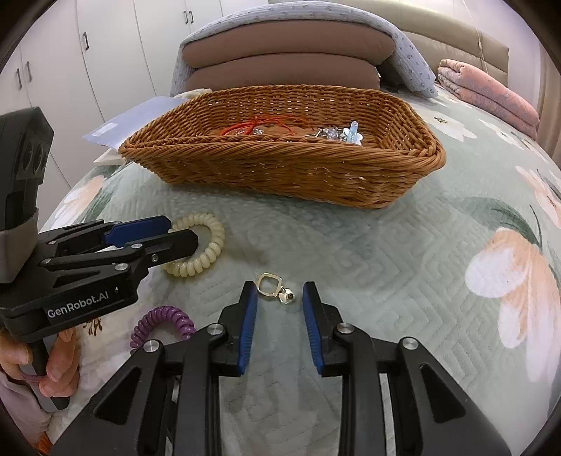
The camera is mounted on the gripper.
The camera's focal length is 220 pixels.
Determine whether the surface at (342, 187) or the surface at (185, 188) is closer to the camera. The surface at (342, 187)
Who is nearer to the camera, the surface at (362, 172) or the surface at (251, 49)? The surface at (362, 172)
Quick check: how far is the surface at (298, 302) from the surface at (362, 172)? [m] Approximately 0.084m
